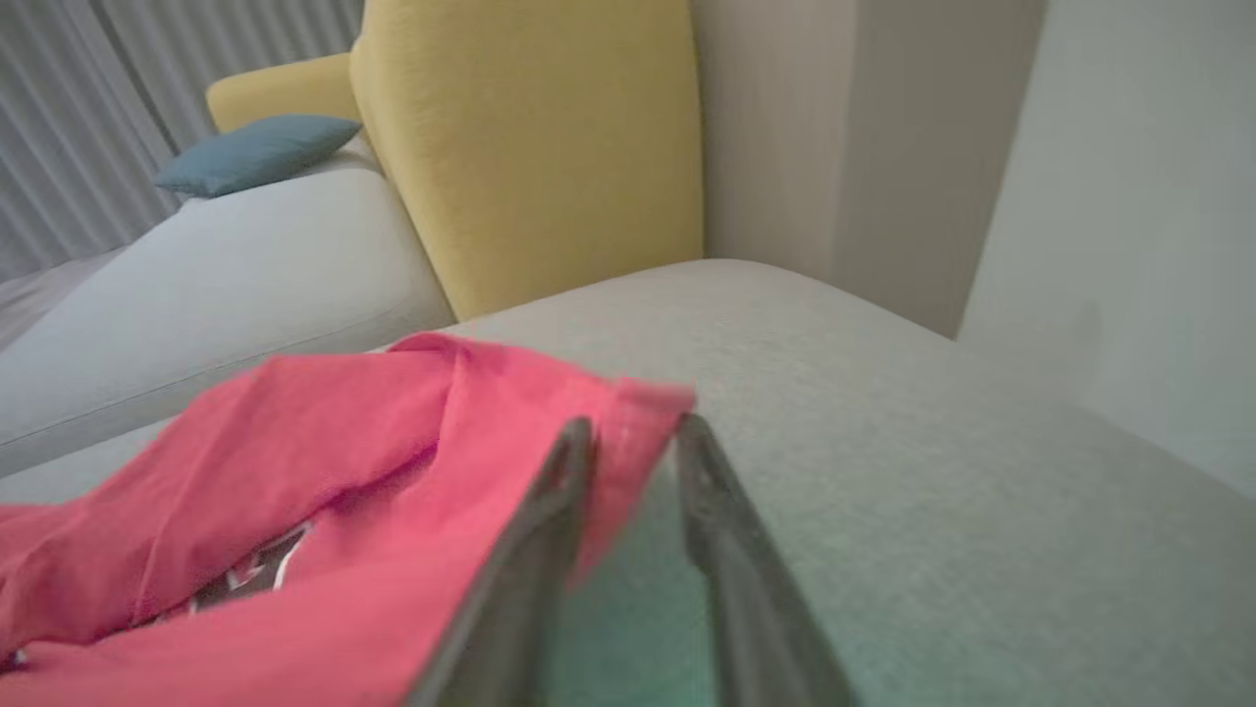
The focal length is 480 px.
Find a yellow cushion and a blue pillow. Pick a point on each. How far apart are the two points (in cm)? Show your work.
Yellow cushion: pixel (530, 96), depth ≈ 42.3 cm
Blue pillow: pixel (255, 155), depth ≈ 127.0 cm
Gap across the image ≈ 99.5 cm
Depth gap = 127.0 − 42.3 = 84.7 cm
Distance = √(gap across the image² + depth gap²) = √(99.5² + 84.7²) = 130.7 cm
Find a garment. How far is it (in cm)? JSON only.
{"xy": [355, 460], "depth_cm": 20.6}
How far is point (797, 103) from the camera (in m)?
0.424
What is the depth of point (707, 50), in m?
0.495
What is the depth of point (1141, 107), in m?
0.396
